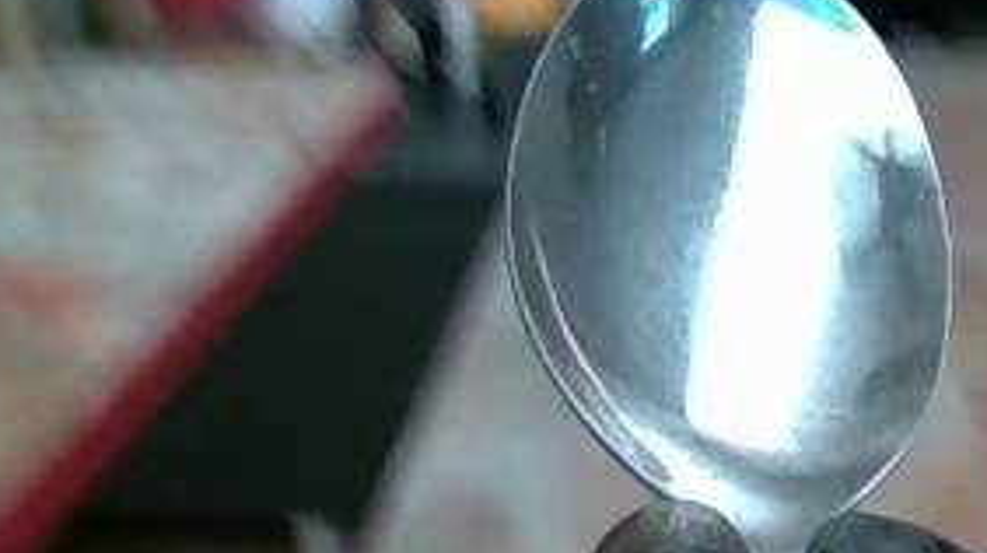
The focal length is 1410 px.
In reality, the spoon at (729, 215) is 0.046m wide.
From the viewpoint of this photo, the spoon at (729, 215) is 0.122m away.
